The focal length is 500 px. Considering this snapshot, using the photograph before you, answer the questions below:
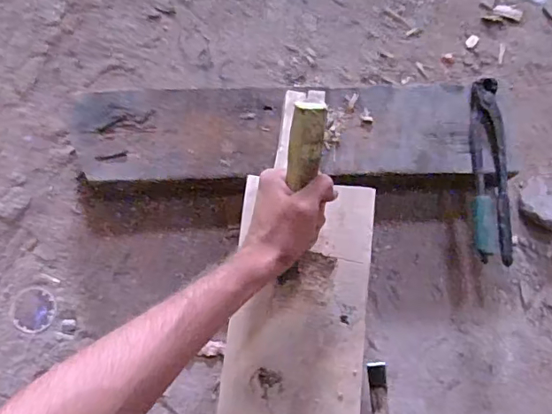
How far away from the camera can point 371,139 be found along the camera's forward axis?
58.7 centimetres

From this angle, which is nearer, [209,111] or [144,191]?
[209,111]

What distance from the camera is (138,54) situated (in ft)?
2.183

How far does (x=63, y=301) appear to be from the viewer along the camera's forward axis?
0.619m

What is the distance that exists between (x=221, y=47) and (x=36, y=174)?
291 mm

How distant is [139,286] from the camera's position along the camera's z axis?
24.43 inches

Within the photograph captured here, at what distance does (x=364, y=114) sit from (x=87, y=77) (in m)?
0.365

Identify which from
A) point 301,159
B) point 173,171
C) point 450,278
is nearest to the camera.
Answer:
point 301,159

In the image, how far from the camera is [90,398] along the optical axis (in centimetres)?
29.9

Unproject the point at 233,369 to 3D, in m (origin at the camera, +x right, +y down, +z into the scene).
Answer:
(-0.041, 0.155, 0.478)

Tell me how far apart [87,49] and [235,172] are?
281mm

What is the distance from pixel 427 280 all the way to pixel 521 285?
11.6cm

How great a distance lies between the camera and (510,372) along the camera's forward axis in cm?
59.9

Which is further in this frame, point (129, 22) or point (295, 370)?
point (129, 22)

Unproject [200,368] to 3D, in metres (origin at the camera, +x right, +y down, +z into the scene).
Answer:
(-0.090, 0.193, 0.598)

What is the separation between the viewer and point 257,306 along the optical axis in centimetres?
49.0

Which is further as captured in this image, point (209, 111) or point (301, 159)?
point (209, 111)

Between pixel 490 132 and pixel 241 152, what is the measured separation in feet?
0.945

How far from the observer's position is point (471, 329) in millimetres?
612

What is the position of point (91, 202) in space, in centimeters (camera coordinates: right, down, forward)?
(-23.2, -0.6, 63.0)

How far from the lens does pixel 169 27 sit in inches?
26.46

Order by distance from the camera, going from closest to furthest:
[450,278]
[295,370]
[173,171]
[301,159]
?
[301,159] < [295,370] < [173,171] < [450,278]

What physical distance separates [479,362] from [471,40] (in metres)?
0.433
